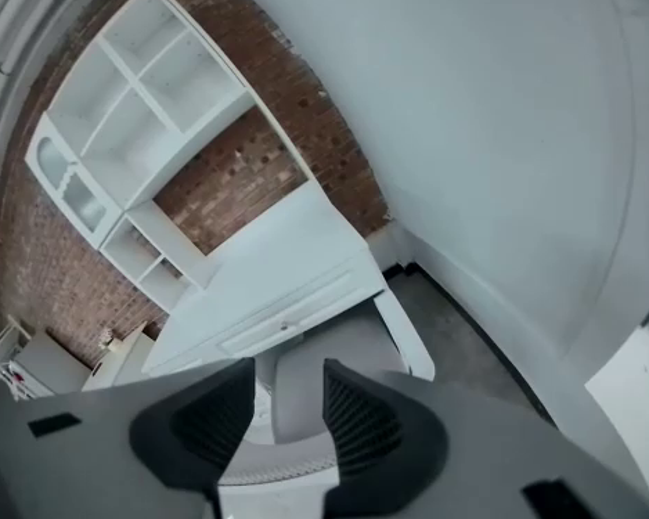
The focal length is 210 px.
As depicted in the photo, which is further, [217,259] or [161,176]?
[217,259]

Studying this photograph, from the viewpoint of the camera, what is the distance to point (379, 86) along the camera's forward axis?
0.511 meters

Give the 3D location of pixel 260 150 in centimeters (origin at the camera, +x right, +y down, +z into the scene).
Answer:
(-29.5, -53.2, 90.9)

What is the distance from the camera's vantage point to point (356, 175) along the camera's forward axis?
1.072m

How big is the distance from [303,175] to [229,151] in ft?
1.277

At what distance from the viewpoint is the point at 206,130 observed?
62.8 centimetres

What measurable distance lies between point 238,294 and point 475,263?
798 mm

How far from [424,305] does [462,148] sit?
882 millimetres

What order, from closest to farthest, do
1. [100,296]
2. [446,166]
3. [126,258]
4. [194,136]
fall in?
[446,166], [194,136], [126,258], [100,296]

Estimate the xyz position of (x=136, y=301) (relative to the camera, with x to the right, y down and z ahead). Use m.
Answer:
(-1.333, 0.304, 1.123)

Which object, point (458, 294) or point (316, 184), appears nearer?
point (316, 184)

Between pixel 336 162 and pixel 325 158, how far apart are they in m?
0.062

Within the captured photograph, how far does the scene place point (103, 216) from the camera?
598mm

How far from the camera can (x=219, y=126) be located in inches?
27.10

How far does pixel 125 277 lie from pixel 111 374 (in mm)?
672

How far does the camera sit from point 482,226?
0.506 meters

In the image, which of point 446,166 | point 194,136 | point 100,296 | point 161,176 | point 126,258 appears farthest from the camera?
point 100,296

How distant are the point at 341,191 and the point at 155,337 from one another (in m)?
1.768

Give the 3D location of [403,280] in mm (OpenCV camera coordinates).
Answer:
(501, 130, 1307)

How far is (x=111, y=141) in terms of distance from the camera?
1.844 ft

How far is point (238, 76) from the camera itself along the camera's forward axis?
51.5 cm

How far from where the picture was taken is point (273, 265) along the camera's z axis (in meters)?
0.671

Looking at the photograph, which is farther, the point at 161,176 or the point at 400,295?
the point at 400,295
